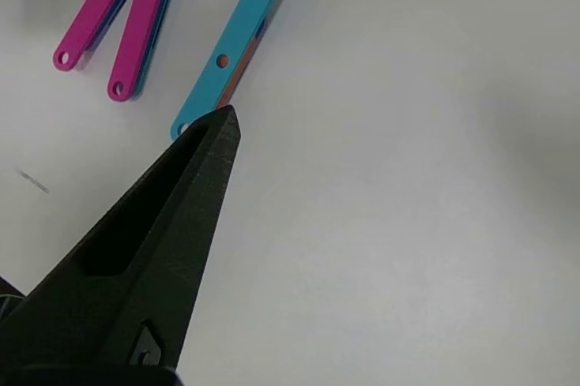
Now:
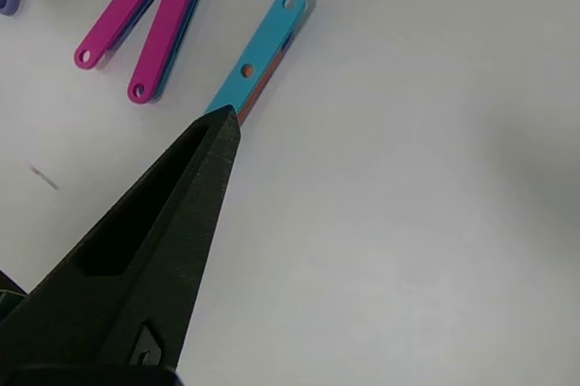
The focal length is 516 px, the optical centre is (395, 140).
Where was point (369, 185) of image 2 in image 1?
[350, 167]
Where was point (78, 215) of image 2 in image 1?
[69, 216]
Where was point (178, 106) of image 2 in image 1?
[158, 102]
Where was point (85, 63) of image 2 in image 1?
[65, 65]
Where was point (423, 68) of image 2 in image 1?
[396, 46]
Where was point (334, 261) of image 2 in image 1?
[320, 245]
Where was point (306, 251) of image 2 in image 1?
[292, 237]
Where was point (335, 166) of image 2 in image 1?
[315, 151]
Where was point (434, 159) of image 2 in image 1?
[412, 137]
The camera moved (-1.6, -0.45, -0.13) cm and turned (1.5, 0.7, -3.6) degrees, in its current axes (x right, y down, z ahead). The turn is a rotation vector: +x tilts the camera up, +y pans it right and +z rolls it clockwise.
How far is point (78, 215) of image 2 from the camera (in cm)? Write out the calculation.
In image 1: (69, 216)
Lens distortion: small
Corrected for the turn = (69, 216) rotated by (-1.5, -0.7, 3.6) degrees = (54, 209)
Disparity in x = 54 - 78 = -24 px
Pixels from centre = 54 - 395 = -341 px
Depth = (focal length · move right - pixels from centre · move ahead) / disparity = (516 · (-1.6) - (-341) · (-0.13)) / (-24) = (-825.6 - 44.33) / (-24) = -869.93 / (-24) = 36.2 cm
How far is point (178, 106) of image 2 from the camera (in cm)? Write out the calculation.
In image 1: (158, 102)
Lens distortion: small
Corrected for the turn = (158, 102) rotated by (-1.5, -0.7, 3.6) degrees = (153, 100)
Disparity in x = 153 - 178 = -25 px
Pixels from centre = 153 - 395 = -242 px
Depth = (focal length · move right - pixels from centre · move ahead) / disparity = (516 · (-1.6) - (-242) · (-0.13)) / (-25) = (-825.6 - 31.46) / (-25) = -857.06 / (-25) = 34.3 cm
